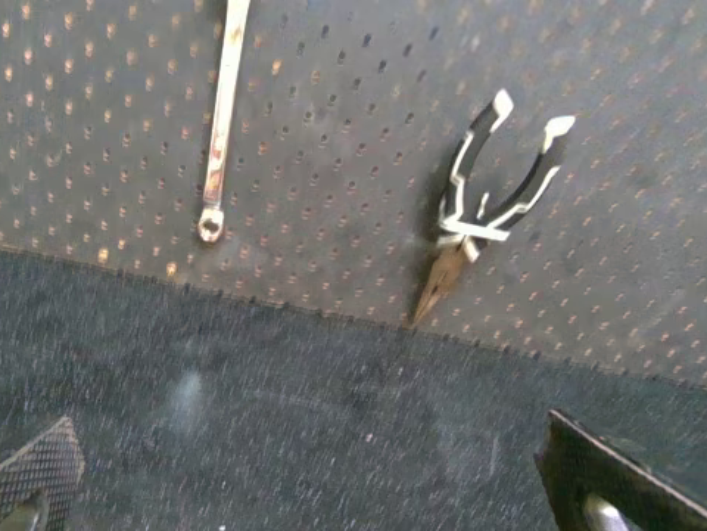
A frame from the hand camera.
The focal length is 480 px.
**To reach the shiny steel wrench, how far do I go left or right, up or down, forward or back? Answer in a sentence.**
Using the gripper's own axes, the move from the fingertips to the shiny steel wrench is 55 mm to the left, 59 mm up and 247 mm forward.

